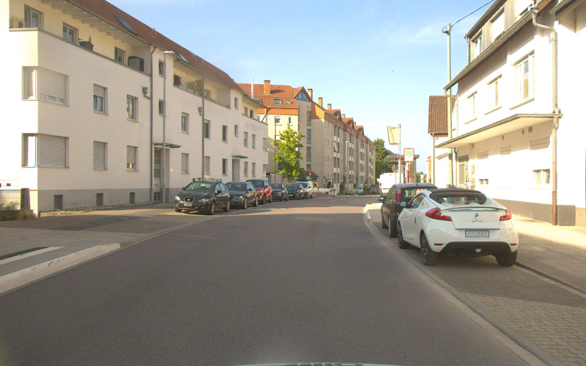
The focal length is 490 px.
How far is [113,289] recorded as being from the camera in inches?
273

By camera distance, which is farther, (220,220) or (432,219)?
(220,220)

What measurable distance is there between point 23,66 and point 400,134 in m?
16.3

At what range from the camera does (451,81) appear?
2617cm

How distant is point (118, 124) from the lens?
26.9m

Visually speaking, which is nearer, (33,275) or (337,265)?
(33,275)

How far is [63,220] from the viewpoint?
1698cm

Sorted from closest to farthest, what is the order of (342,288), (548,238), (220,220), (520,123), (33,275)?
(342,288) < (33,275) < (548,238) < (520,123) < (220,220)

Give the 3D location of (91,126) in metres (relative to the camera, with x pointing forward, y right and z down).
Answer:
(24.55, -10.30, -2.55)

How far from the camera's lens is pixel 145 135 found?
29635 millimetres

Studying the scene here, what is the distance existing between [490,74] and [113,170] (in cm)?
1945

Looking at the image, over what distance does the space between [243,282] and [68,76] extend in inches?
763

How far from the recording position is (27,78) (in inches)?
842

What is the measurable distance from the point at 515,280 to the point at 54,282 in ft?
23.3

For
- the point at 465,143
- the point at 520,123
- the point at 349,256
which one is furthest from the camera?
the point at 465,143

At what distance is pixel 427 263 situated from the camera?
9292 mm

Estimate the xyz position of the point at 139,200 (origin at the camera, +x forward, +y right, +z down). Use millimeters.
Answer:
(28911, -9320, 1137)

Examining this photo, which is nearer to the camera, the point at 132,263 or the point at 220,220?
the point at 132,263

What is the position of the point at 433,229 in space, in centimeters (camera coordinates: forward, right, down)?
(894, 246, 85)

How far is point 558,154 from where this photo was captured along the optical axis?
15316mm

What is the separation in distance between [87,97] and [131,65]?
628cm

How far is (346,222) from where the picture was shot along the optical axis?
18141 mm

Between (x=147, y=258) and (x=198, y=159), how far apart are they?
28006 mm
